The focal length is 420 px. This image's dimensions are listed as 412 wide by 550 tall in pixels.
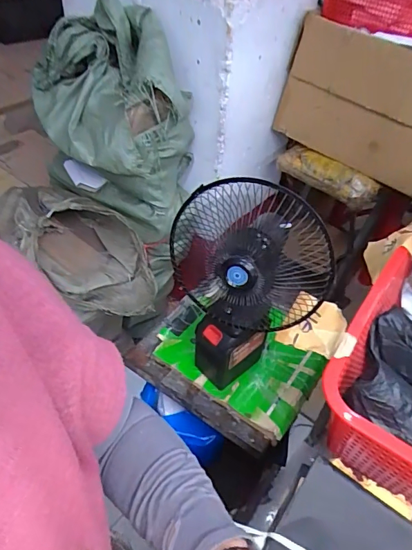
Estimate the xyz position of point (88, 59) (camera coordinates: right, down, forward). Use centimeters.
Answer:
(-30.3, -55.3, 108.7)

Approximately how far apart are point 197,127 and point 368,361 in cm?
87.3

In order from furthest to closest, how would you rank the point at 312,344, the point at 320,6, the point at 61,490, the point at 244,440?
the point at 320,6 > the point at 244,440 > the point at 312,344 > the point at 61,490

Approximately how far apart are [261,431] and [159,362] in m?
0.220

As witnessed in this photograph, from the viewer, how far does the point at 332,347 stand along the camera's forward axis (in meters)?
0.530

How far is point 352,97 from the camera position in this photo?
119.6 centimetres

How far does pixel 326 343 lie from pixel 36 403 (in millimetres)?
410

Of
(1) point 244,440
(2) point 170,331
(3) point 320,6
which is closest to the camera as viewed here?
(1) point 244,440

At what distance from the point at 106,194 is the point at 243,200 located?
0.839m

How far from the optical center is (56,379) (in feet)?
0.750

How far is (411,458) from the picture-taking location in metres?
0.428

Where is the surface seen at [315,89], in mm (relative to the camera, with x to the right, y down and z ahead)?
(316, -533, 1220)

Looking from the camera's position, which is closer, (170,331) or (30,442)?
(30,442)

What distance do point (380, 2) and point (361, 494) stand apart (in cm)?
131.0

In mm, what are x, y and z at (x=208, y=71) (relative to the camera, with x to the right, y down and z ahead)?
(6, -524, 1094)

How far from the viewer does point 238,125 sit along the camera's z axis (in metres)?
1.334

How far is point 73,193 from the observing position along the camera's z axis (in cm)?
136.9

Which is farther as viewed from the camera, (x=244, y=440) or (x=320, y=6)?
(x=320, y=6)

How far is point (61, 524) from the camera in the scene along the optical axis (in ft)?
0.669

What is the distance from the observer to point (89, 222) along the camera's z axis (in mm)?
1364

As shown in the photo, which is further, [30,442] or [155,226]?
[155,226]

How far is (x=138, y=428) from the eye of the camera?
34.2 centimetres

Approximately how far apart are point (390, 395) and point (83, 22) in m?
1.078
